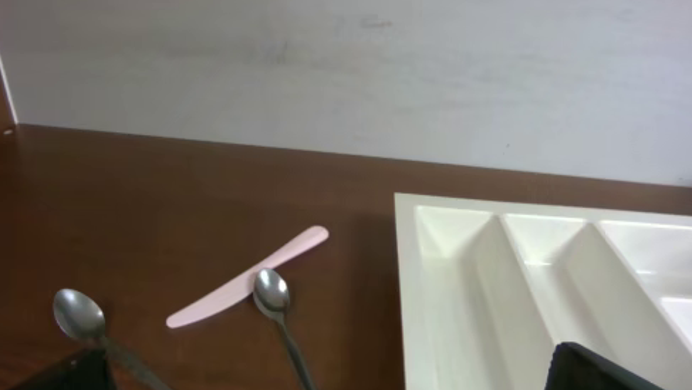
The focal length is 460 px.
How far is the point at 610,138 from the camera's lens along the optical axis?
58.0 cm

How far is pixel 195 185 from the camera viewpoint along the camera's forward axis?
0.526 metres

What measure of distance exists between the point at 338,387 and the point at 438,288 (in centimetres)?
13.7

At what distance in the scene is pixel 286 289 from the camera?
35.1 centimetres

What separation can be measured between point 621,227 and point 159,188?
0.465 meters

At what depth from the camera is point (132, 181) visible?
0.525 m

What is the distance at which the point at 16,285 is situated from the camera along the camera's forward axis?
36.0 cm

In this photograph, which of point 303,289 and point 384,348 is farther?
point 303,289

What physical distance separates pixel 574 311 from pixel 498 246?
0.255ft

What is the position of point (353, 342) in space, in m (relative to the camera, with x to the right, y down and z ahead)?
(0.005, 0.106, 0.329)

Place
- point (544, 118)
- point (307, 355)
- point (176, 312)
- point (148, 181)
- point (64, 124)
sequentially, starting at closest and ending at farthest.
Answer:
point (307, 355) < point (176, 312) < point (148, 181) < point (544, 118) < point (64, 124)

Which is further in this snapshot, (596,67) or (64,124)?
(64,124)

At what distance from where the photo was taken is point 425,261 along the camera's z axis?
16.47 inches

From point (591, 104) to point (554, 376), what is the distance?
55.6cm

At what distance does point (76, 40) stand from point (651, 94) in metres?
0.726

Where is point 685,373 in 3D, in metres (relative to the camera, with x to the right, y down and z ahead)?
(0.201, 0.106, 0.272)

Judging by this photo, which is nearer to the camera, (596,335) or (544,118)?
(596,335)

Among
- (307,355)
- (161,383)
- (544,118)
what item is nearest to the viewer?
(161,383)

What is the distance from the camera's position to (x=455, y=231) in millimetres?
420

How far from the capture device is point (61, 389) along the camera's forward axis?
0.076 m

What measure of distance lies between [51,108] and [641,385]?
2.494 ft

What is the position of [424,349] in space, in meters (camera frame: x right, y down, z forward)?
(0.044, 0.088, 0.262)

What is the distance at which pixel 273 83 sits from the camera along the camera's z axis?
1.961 feet
